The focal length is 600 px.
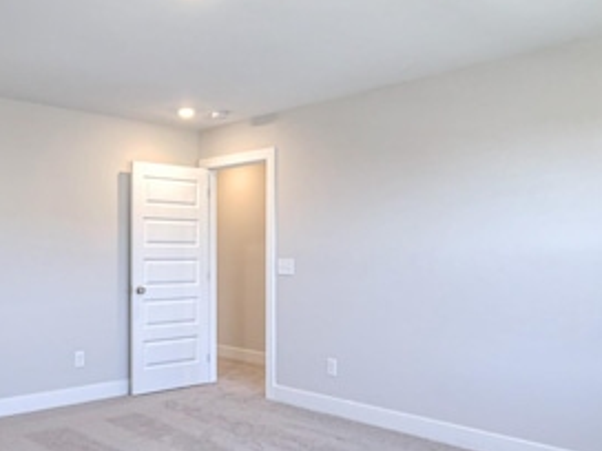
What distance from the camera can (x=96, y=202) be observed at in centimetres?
510

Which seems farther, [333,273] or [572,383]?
[333,273]

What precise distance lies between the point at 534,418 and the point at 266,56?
275 cm

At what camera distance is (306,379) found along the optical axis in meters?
5.01

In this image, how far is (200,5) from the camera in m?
2.98

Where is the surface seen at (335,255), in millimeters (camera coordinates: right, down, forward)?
(238, 252, 4891)

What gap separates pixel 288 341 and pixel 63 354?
1.92 m

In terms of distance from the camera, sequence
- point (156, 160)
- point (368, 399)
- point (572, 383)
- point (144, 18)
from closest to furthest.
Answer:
point (144, 18) < point (572, 383) < point (368, 399) < point (156, 160)

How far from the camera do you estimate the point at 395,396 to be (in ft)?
14.7

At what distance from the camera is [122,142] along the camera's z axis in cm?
532

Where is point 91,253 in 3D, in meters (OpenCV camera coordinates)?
(-1.84, 0.25, 5.06)

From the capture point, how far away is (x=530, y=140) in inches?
154

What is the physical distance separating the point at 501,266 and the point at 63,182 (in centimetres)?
342

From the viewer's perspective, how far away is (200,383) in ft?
18.5

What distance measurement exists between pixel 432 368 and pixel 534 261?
3.30 feet

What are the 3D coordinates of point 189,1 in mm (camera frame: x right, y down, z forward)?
(-558, -1074, 2929)

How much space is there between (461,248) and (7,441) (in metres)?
3.31

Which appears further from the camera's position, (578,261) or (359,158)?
(359,158)

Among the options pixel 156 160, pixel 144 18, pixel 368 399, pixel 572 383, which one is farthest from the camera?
pixel 156 160

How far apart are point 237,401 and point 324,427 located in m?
0.98

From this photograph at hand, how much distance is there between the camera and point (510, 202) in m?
4.00

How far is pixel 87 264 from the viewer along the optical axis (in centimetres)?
503

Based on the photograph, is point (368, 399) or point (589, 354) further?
point (368, 399)
